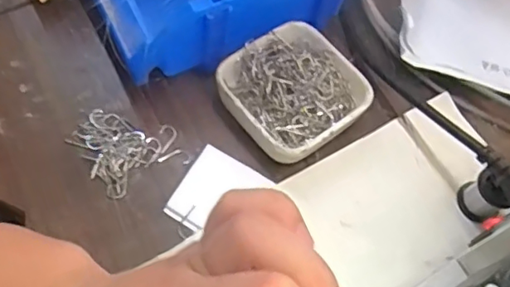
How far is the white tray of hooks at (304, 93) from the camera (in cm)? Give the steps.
Edges: (247, 43), (330, 141)
Real span ~ 8.6 cm
Apparent span = sqrt((330 - 247)**2 + (141 - 43)**2) = 128 px
Focal length ~ 570 px
Depth = focal length * real span / apparent span = 570 * 8.6 / 128 = 38.3 cm
